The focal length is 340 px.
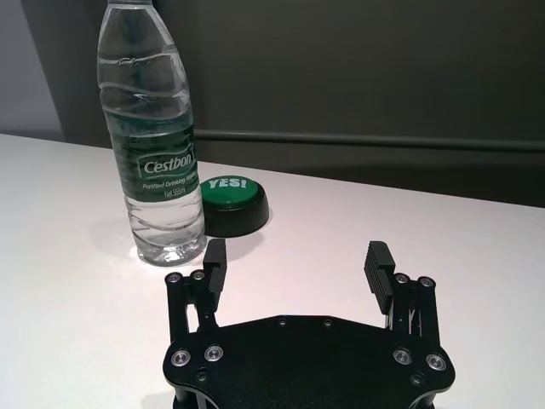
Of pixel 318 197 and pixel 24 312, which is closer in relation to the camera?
pixel 24 312

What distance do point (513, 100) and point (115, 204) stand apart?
2.768 ft

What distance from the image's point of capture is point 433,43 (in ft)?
2.371

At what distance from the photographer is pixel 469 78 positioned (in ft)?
2.442

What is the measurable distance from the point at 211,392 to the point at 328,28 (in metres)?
0.808

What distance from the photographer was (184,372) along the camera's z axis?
0.097 meters

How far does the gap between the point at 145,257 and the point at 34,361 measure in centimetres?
10.3

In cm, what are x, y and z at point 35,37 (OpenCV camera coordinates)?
(-37.0, -26.5, 51.5)

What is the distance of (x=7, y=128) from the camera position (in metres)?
0.611

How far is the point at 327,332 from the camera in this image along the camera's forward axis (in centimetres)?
10.7

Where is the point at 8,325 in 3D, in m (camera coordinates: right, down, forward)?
(-0.192, 0.084, 0.239)

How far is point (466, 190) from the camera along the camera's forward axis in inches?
33.90

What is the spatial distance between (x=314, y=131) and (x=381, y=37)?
26.3 cm

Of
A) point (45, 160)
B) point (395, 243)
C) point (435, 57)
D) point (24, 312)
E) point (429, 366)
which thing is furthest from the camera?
point (435, 57)

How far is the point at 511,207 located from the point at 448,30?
0.516 metres

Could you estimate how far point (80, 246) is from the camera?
0.317m

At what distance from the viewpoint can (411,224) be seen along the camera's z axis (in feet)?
1.126

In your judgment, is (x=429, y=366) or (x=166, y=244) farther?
(x=166, y=244)

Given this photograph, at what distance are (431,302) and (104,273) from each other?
0.258m

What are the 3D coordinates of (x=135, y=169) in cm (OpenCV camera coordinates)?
(-9.8, -2.7, 23.7)

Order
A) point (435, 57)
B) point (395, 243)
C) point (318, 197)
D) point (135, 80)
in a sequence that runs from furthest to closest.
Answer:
point (435, 57) → point (318, 197) → point (395, 243) → point (135, 80)

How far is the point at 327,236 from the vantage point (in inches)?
12.89

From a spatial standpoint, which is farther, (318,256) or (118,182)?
(118,182)
